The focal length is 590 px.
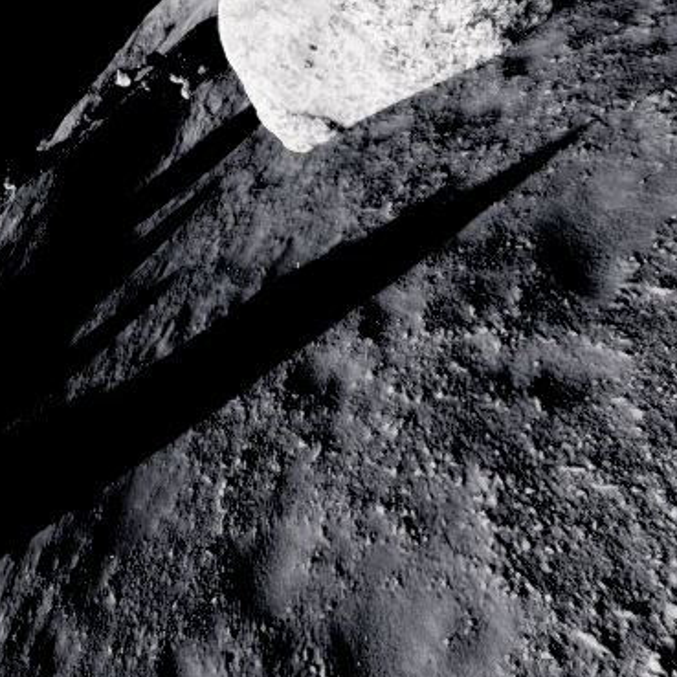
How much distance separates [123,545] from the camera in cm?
641

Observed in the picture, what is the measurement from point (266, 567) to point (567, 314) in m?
3.31

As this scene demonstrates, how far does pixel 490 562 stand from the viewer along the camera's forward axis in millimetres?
4001

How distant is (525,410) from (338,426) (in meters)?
1.80

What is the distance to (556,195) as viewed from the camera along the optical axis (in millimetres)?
5999

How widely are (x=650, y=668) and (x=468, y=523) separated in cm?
136

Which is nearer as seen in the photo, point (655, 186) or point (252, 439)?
point (655, 186)

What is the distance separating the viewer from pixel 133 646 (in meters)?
5.34

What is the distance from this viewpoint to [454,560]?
4149 millimetres

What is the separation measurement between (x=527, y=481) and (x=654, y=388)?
1020mm

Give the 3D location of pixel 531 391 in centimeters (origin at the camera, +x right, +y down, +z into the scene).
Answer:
(145, 43, 470)

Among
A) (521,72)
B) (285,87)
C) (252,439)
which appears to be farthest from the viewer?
(285,87)

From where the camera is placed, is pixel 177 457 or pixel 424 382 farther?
pixel 177 457

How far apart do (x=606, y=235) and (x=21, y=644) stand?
24.7 feet

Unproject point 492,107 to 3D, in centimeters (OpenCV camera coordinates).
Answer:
(186, -284, 780)

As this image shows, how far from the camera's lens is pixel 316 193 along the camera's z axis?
370 inches

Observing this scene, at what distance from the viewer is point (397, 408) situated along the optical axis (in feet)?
17.7

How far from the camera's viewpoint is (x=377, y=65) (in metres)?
9.25

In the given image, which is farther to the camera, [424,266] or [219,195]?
[219,195]

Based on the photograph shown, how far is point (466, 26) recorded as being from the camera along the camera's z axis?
8289 millimetres

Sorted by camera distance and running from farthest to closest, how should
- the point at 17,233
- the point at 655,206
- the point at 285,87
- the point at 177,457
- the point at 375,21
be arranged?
the point at 17,233, the point at 285,87, the point at 375,21, the point at 177,457, the point at 655,206

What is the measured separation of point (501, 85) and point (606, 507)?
19.6ft

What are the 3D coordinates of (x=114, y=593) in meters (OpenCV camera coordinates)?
(-2.44, 2.78, 5.97)
